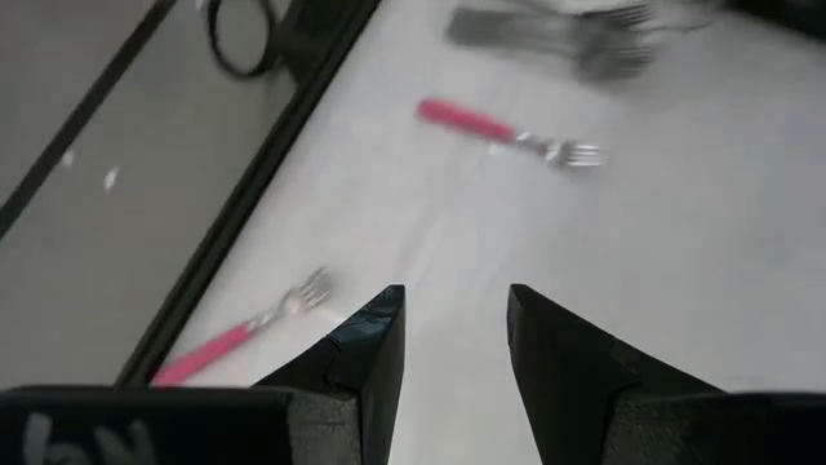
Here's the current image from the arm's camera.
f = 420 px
> Seen from the wrist camera, should the robot steer its gripper left or right to approach the fork near column 563, row 153?
Right
> When the gripper slides sideways to push the fork near column 563, row 153, which side of the gripper leads, left or right, from the camera's view?
Right
